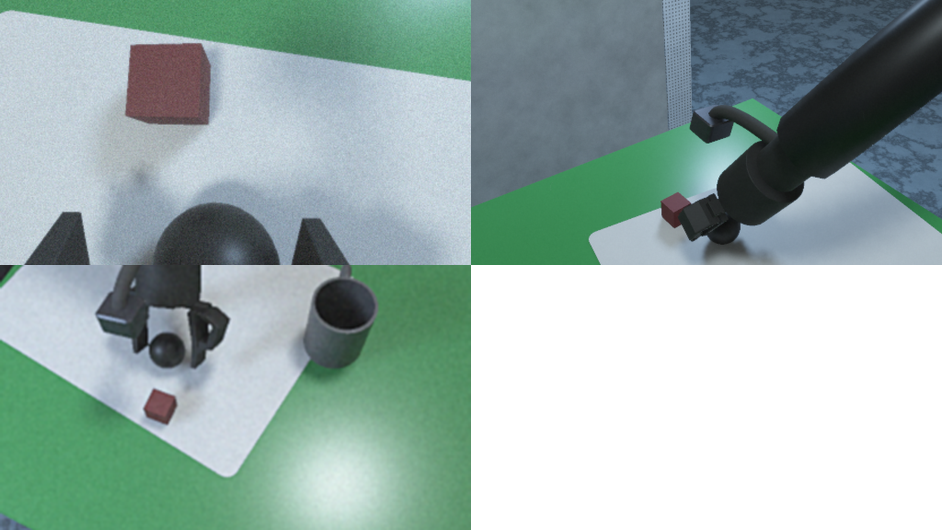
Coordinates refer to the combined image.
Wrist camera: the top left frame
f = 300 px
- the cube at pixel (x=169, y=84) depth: 9.5 centimeters
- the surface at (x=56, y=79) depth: 12.3 centimeters
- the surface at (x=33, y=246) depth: 11.8 centimeters
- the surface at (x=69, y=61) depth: 12.4 centimeters
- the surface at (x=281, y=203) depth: 11.6 centimeters
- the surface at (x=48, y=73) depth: 12.4 centimeters
